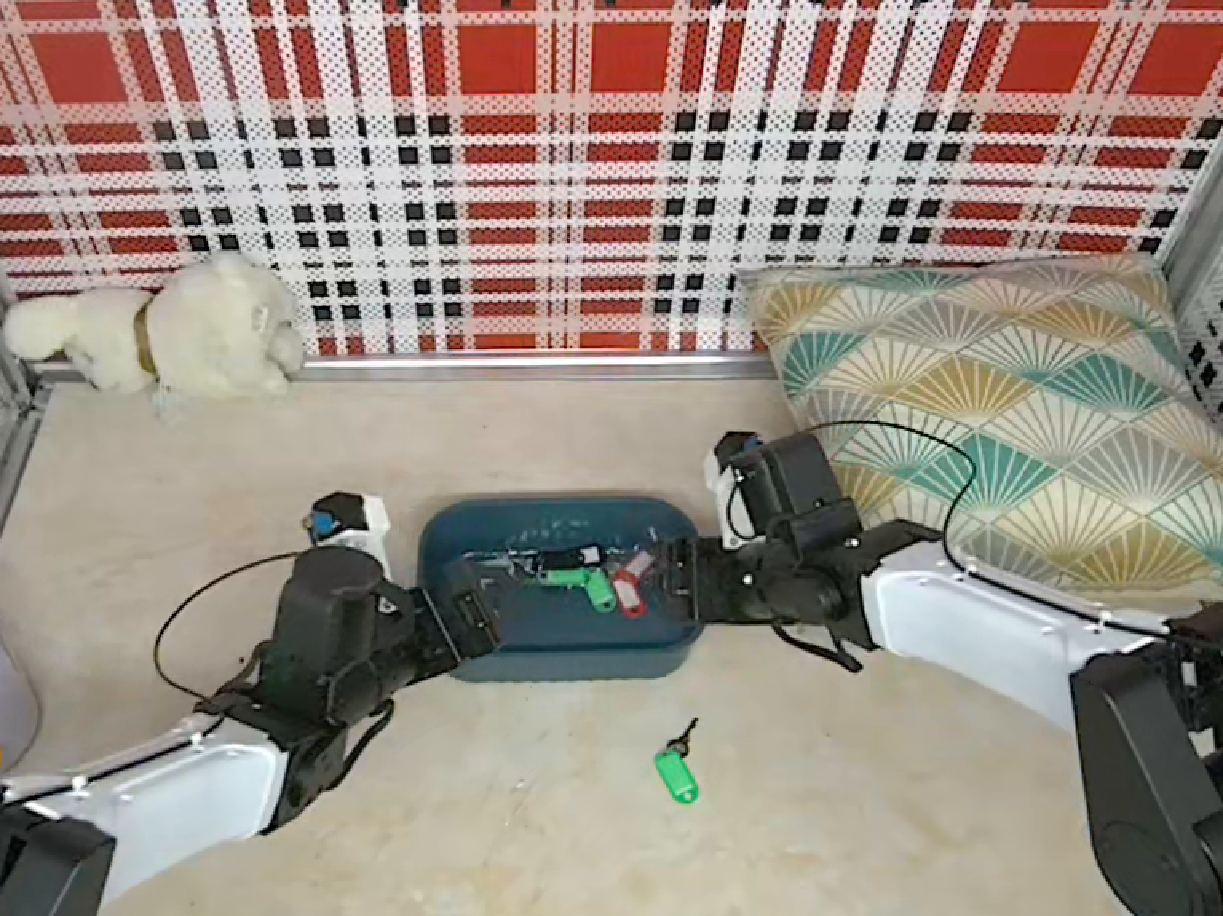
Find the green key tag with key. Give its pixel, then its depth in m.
(671, 760), 0.954 m
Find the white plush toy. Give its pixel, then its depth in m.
(217, 327), 1.141 m
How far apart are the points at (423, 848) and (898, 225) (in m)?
0.75
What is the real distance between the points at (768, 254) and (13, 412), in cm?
82.6
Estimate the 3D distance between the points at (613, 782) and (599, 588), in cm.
18.4
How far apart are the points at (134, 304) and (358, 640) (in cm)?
59.7
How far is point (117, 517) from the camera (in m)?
1.13
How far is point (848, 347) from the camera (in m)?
1.05
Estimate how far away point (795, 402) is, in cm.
107.5
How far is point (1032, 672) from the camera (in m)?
0.58
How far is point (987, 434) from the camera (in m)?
0.97
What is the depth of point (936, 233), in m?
1.18
